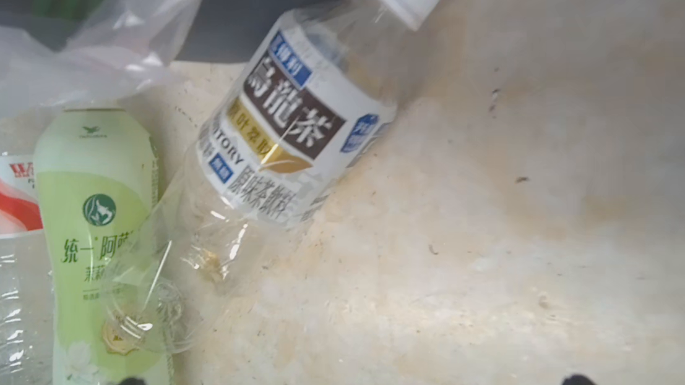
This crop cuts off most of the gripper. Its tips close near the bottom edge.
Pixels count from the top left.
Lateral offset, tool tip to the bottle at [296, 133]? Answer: Left: 26 mm
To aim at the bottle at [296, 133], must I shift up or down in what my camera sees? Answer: Up
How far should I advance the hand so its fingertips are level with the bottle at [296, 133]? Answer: About 82 mm
